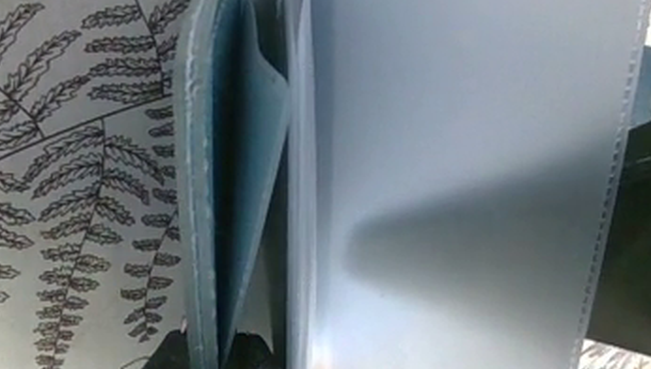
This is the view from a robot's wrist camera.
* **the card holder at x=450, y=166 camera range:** 0.150m
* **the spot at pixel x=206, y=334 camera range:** 0.111m
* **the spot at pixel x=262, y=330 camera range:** 0.159m
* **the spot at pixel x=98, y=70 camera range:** 0.137m
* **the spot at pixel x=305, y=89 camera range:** 0.150m
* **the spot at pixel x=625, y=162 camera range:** 0.142m
